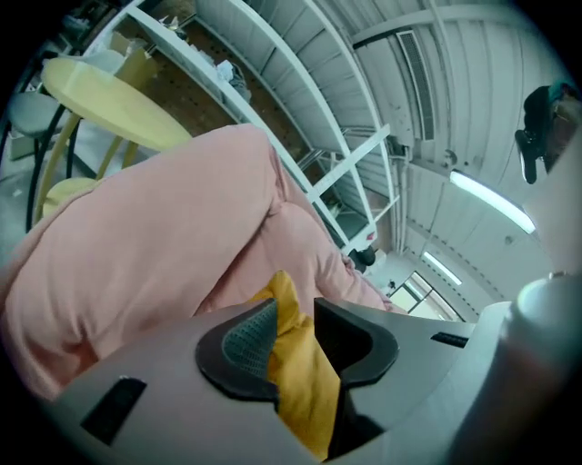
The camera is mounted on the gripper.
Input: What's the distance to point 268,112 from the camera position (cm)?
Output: 106.0 centimetres
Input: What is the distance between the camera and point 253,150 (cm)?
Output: 15.8 centimetres
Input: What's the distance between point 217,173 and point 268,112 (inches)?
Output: 57.1 inches
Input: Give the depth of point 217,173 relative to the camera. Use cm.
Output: 12.0 centimetres
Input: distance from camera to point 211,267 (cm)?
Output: 13.4 centimetres
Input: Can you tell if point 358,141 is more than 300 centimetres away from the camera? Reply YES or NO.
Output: NO
